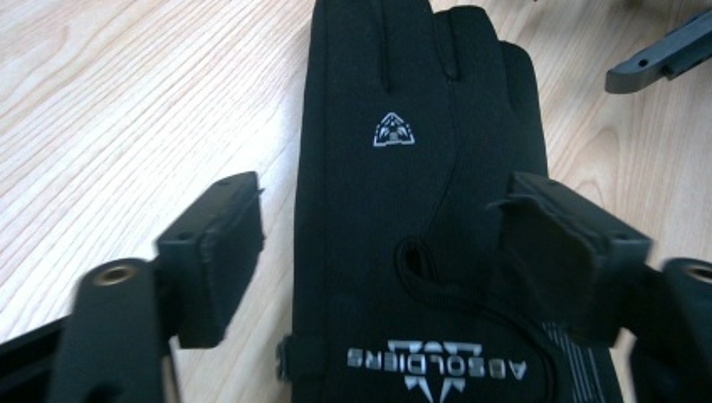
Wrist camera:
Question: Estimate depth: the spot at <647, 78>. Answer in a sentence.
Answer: Looking through the camera, the spot at <647, 78> is about 14.9 cm away.

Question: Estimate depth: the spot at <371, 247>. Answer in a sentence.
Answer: Looking through the camera, the spot at <371, 247> is about 10.6 cm away.

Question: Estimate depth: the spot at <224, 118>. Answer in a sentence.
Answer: Looking through the camera, the spot at <224, 118> is about 15.5 cm away.

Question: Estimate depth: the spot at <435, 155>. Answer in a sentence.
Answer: Looking through the camera, the spot at <435, 155> is about 12.7 cm away.

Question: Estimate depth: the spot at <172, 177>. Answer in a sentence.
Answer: Looking through the camera, the spot at <172, 177> is about 14.1 cm away.

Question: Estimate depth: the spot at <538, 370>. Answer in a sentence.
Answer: Looking through the camera, the spot at <538, 370> is about 9.8 cm away.

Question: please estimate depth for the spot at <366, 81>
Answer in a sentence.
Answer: The spot at <366, 81> has a depth from the camera of 14.4 cm.

